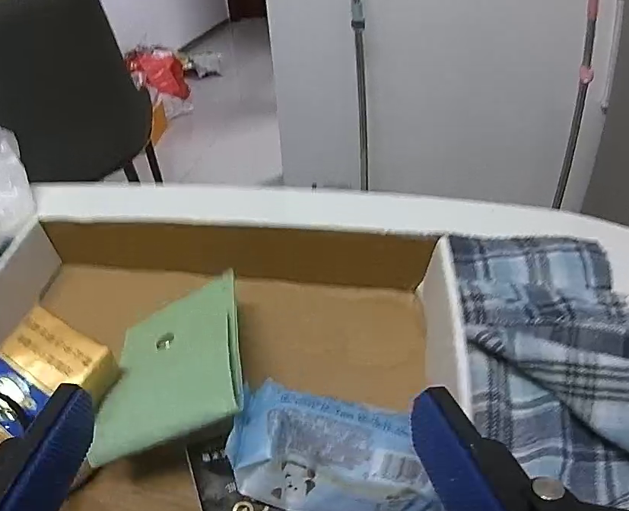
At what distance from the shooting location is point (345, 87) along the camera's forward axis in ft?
4.032

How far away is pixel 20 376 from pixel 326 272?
0.164m

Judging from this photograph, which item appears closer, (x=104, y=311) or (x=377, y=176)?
(x=104, y=311)

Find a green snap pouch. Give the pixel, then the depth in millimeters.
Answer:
(173, 373), 181 millimeters

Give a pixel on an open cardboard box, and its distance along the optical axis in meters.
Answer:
(242, 239), 0.247 meters

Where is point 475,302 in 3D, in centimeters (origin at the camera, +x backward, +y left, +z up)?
(-25.4, -9.2, -2.6)

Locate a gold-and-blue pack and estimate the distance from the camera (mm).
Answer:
[52,357], 179 mm

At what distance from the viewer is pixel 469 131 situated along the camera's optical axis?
1.220 m

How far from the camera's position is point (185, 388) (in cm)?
17.1

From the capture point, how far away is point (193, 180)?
182.5 cm

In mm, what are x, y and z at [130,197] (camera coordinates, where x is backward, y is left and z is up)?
(-356, 148, 48)

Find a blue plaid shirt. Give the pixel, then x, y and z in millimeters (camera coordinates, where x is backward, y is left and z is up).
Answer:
(623, 365), at (-185, -151, -51)

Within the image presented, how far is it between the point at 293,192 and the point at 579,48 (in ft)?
3.523

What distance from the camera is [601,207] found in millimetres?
1104

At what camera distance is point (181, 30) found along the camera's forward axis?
2996 millimetres

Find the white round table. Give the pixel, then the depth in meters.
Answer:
[402, 202], 0.340 meters

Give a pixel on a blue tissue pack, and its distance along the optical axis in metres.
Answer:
(326,453), 0.146 metres

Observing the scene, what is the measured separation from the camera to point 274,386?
0.165 meters

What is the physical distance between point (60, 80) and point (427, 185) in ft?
3.376

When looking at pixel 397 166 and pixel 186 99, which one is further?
pixel 186 99

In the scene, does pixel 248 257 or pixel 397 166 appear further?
pixel 397 166

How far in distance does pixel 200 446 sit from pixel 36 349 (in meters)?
0.087

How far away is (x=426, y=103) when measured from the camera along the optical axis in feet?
3.957
